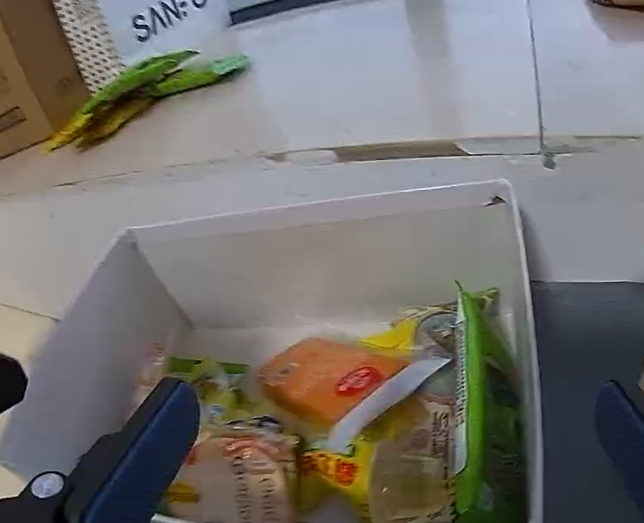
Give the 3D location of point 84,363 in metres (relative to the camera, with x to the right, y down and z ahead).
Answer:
(-0.171, 0.072, 0.307)

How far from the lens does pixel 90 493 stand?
0.072 meters

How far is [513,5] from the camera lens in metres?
0.495

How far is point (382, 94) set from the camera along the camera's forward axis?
0.379 metres

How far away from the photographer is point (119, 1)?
61.1 cm

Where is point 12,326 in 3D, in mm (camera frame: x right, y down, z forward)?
(-600, 127, 778)

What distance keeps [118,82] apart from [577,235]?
525 millimetres

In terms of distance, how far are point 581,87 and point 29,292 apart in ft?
2.755

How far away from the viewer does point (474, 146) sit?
291mm

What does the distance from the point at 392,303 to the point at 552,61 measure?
247 millimetres

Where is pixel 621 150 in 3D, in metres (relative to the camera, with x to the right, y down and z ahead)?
(0.183, -0.069, 0.249)

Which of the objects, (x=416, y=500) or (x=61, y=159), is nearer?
(x=416, y=500)

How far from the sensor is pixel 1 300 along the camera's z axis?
83.2 cm

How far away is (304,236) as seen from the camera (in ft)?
1.048

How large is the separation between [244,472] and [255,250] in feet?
0.509

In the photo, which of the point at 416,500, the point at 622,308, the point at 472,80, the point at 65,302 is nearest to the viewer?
the point at 416,500

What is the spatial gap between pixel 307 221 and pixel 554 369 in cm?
19.2

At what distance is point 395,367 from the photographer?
10.14 inches

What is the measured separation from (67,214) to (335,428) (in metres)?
0.432

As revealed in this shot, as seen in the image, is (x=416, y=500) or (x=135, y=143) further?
(x=135, y=143)

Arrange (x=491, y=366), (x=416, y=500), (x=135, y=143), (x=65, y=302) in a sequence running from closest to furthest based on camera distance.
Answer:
(x=416, y=500) → (x=491, y=366) → (x=135, y=143) → (x=65, y=302)

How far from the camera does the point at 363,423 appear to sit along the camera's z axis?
230mm
